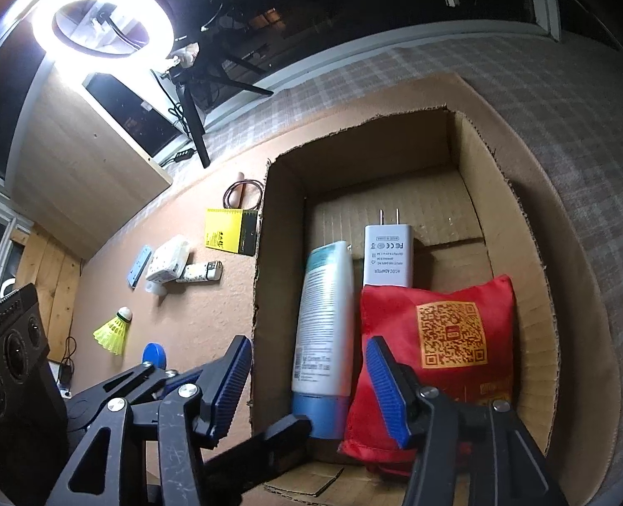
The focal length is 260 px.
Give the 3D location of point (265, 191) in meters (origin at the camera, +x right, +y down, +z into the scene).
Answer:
(-0.036, -0.049, 0.200)

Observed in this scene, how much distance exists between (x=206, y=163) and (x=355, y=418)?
0.440 meters

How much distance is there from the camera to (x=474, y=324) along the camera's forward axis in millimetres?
111

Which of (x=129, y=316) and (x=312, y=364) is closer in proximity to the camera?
(x=312, y=364)

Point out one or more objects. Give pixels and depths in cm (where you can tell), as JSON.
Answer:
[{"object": "blue cap", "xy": [154, 354], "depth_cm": 26.9}, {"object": "yellow shuttlecock", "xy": [112, 329], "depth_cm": 31.7}, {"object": "hair tie", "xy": [244, 190]}, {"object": "white charger", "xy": [389, 257], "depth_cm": 17.1}, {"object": "red pouch", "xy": [435, 353], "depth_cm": 11.1}, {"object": "yellow card", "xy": [232, 232], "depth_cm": 28.6}]

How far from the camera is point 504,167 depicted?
18.0cm

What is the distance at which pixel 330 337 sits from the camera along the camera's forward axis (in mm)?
159

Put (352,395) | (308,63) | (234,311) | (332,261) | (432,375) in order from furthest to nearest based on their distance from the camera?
1. (308,63)
2. (234,311)
3. (332,261)
4. (352,395)
5. (432,375)

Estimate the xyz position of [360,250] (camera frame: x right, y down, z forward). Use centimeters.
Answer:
(4.0, -0.2, 20.9)

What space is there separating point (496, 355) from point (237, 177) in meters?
0.328

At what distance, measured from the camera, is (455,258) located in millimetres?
172

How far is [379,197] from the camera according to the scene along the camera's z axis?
8.69 inches

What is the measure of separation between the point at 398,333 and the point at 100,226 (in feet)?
2.477

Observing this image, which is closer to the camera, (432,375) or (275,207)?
(432,375)

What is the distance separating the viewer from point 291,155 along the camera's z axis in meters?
0.214

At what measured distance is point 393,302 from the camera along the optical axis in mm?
141

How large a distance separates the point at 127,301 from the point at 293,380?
0.395 meters

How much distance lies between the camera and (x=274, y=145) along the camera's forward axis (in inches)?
13.32
